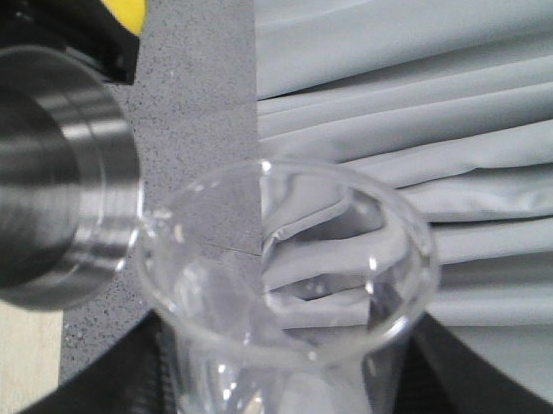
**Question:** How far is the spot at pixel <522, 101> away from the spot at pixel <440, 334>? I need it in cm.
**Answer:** 48.1 cm

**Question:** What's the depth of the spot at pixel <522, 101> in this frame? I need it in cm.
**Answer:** 49.5 cm

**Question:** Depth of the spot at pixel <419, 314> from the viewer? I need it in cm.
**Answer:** 9.7 cm

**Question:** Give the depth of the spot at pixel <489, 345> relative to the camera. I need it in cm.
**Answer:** 52.6 cm

